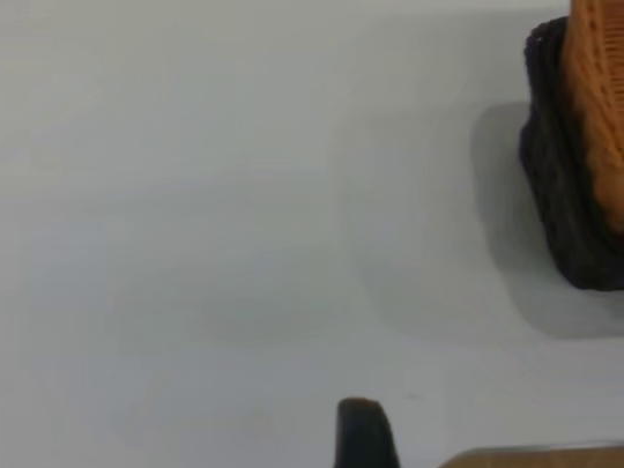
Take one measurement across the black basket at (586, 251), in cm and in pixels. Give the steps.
Physical size ~ 17.9 cm
Edges: (530, 35), (595, 289)
Size in the image = sqrt((595 - 530)**2 + (289 - 35)**2) = 262 px
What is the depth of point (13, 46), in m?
0.61
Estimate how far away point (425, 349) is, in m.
0.50
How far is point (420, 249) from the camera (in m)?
0.53
